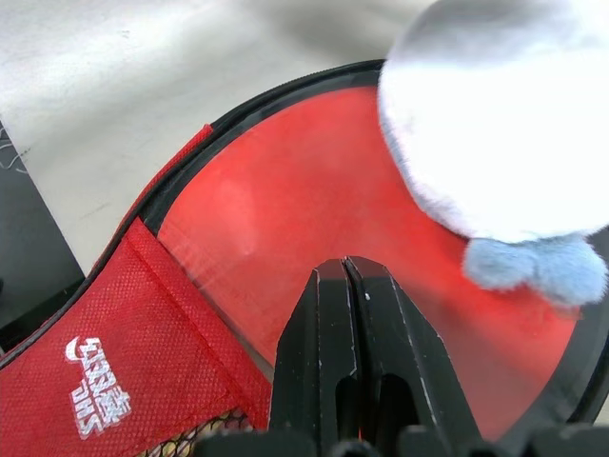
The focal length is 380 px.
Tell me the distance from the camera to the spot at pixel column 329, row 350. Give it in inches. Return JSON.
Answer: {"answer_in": 2.5}
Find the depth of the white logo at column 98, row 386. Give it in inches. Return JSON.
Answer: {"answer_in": 4.3}
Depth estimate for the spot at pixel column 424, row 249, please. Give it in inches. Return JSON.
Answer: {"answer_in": 4.4}
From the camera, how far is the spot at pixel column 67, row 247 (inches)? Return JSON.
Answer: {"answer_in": 6.2}
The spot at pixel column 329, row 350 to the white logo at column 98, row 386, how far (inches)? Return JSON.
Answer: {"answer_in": 3.2}
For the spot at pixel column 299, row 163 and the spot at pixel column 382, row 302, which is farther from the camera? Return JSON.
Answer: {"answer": "spot at pixel column 299, row 163"}
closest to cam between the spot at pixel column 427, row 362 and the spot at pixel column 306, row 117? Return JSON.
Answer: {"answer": "spot at pixel column 427, row 362"}
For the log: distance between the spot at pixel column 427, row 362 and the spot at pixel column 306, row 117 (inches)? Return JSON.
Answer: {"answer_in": 4.3}
